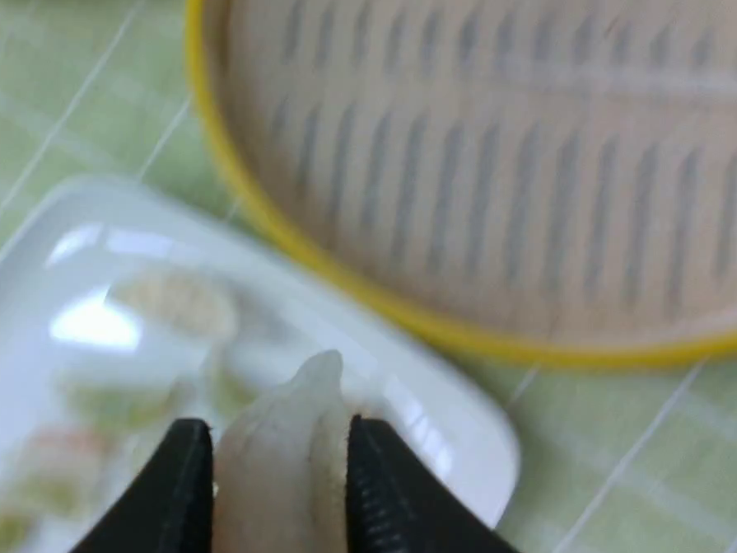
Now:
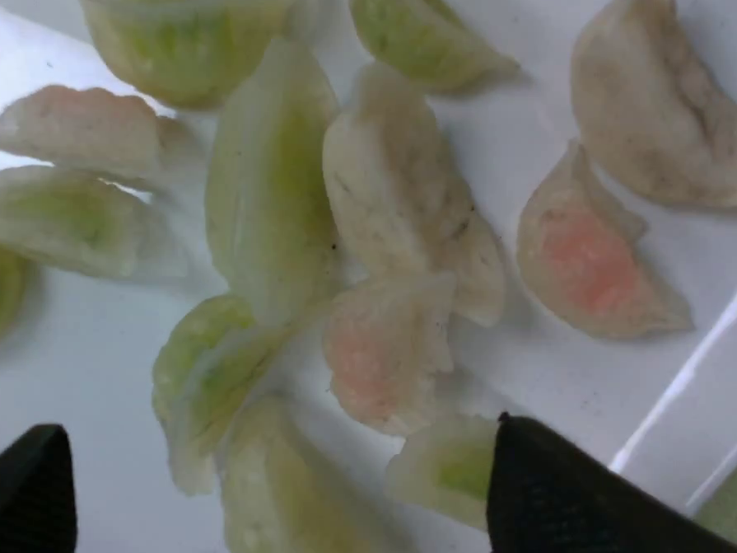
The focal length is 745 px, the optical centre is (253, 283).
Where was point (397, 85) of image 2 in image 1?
hidden
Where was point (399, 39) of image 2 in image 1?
hidden
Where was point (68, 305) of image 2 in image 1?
out of view
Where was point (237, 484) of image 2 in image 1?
out of view
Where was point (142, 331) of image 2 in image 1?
out of view
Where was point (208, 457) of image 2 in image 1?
out of view
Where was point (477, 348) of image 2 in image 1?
out of view
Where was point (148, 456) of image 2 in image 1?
out of view
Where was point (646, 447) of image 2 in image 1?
out of view
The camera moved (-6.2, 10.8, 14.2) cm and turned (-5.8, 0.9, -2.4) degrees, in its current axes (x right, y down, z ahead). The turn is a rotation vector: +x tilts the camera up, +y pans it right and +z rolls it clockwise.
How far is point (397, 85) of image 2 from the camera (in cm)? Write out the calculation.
In image 1: hidden, so can't triangulate
Depth by eye ≈ 17.0 cm
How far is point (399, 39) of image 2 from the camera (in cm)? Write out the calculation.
In image 1: hidden, so can't triangulate
Depth by eye ≈ 17.5 cm
